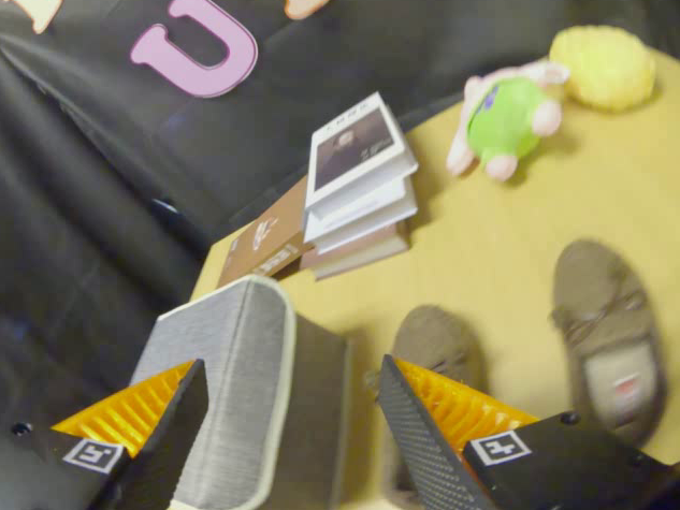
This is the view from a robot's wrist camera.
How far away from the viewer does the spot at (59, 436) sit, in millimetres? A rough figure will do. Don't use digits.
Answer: Sixty millimetres
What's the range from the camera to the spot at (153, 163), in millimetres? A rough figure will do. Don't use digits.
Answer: Nine hundred fifty-four millimetres
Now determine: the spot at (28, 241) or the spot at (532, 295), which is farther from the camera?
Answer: The spot at (28, 241)
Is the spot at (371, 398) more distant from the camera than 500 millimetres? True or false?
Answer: False
